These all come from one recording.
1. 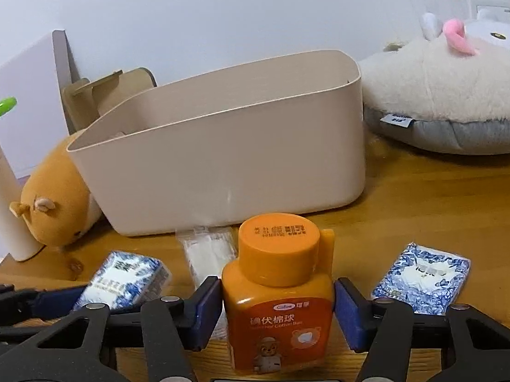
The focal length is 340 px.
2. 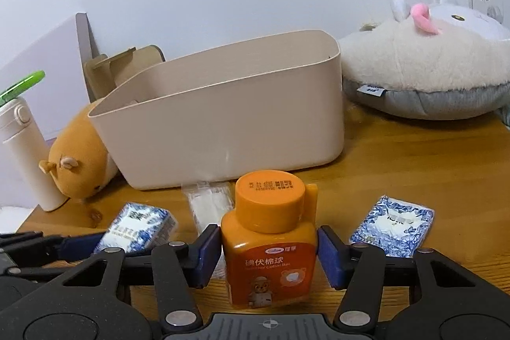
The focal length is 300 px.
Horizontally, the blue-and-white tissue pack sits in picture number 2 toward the right.
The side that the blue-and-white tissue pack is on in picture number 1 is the right.
